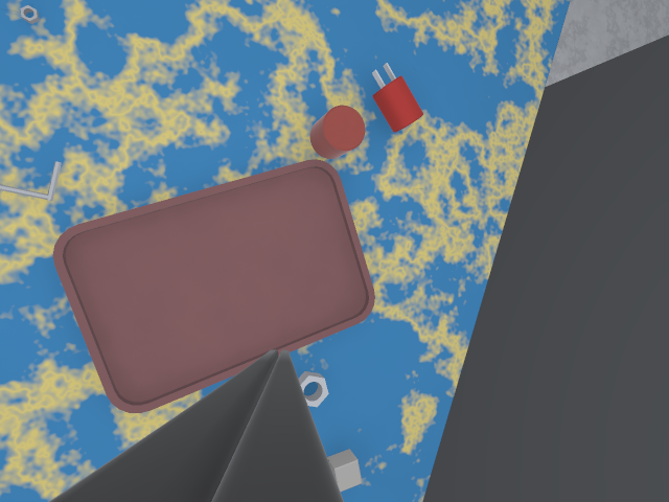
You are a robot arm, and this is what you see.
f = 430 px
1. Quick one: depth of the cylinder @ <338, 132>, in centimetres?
35 cm
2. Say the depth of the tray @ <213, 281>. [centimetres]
36 cm
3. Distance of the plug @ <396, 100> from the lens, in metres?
0.37 m
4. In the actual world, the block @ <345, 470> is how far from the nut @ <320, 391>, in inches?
3 in
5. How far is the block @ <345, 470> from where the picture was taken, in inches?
15 in
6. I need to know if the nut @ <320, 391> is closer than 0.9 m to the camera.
yes
